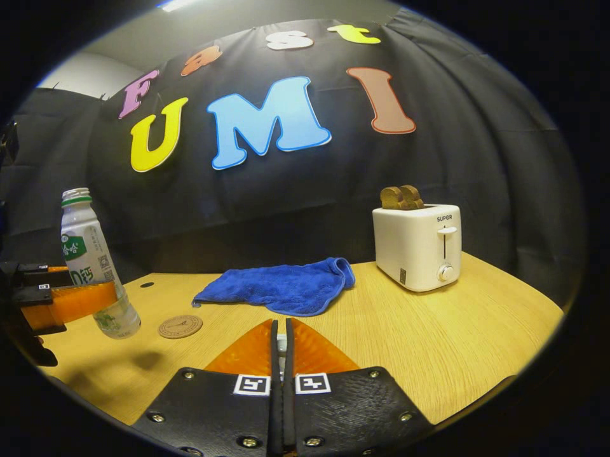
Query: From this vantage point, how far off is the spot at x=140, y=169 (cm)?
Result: About 56.9 cm.
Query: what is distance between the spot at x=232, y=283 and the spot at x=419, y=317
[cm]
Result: approx 38.4 cm
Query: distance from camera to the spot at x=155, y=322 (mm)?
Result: It's roughly 283 mm from the lens.
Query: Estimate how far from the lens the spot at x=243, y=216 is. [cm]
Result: 55.7 cm, roughly.
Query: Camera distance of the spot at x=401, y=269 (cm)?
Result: It's 33.5 cm away.
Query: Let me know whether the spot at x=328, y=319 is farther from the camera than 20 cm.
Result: Yes.
